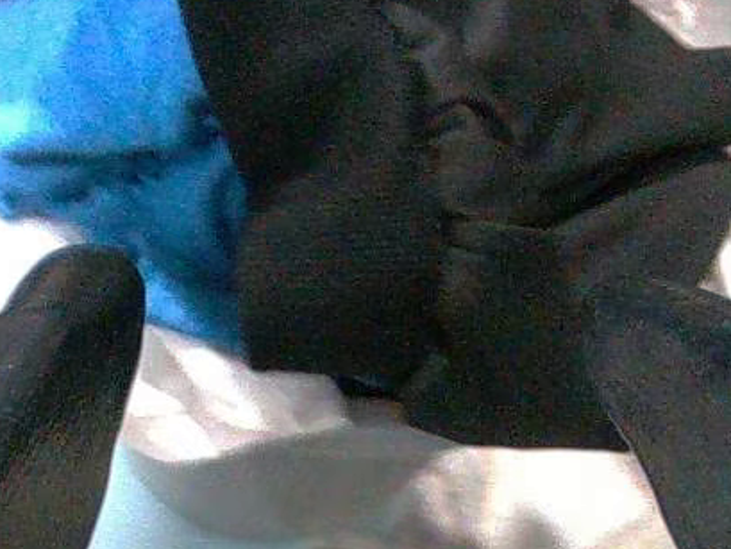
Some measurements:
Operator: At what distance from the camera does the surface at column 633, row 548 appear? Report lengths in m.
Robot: 0.867 meters
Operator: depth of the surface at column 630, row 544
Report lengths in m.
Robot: 0.868 meters
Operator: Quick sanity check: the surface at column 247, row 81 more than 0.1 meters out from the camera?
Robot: yep
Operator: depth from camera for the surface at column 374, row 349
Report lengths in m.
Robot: 0.174 meters
